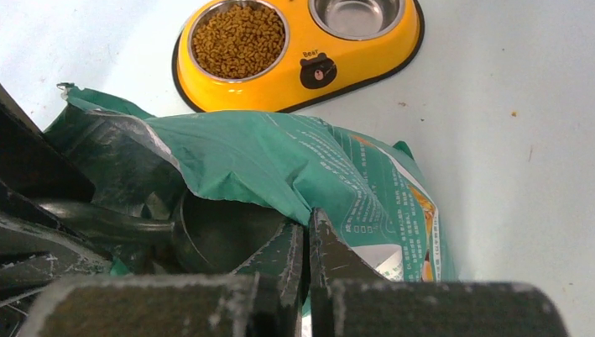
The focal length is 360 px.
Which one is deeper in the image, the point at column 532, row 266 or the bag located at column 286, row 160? the point at column 532, row 266
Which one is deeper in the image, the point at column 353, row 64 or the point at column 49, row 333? the point at column 353, row 64
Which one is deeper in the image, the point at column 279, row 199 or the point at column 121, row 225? the point at column 121, row 225
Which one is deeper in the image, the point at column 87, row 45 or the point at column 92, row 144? the point at column 87, row 45
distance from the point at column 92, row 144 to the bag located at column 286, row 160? 10.0 cm
